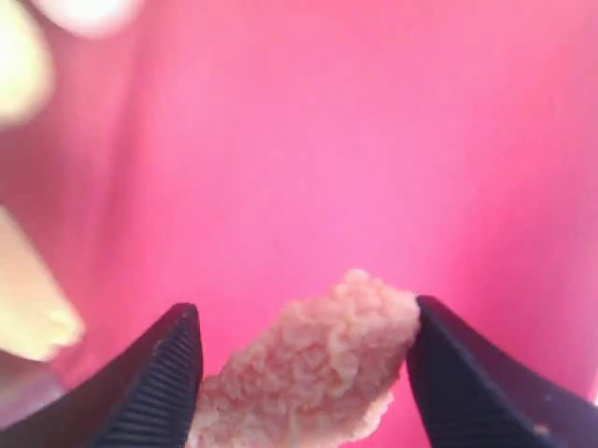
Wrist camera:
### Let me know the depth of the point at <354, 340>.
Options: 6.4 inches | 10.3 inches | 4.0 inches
4.0 inches

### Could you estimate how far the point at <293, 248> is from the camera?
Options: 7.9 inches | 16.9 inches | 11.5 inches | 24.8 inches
7.9 inches

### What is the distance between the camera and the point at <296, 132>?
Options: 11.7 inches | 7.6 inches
7.6 inches

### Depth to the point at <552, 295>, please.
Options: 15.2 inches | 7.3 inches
7.3 inches

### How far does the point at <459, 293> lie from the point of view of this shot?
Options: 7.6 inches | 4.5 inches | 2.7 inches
7.6 inches

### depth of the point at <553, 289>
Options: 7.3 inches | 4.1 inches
7.3 inches

